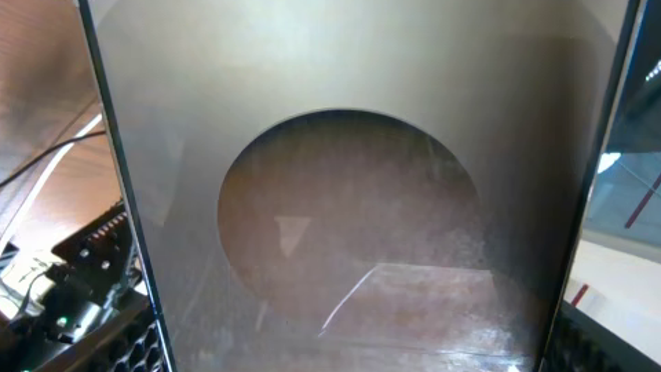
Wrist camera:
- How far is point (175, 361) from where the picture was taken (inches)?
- About 3.8 in.
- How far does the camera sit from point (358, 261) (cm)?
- About 8.2 cm.
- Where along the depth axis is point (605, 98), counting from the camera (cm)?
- About 6.4 cm.
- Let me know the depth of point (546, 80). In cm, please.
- About 6.3 cm.
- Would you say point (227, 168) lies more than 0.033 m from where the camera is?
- Yep.
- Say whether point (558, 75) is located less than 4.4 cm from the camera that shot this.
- Nope.
